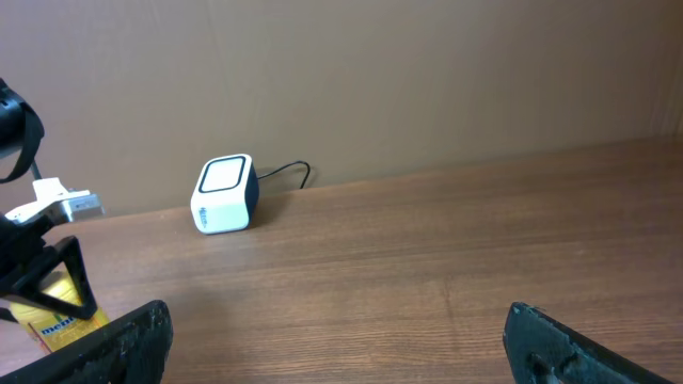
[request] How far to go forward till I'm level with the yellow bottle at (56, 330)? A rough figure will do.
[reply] 0.16 m.
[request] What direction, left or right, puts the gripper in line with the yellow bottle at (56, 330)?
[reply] Should be left.
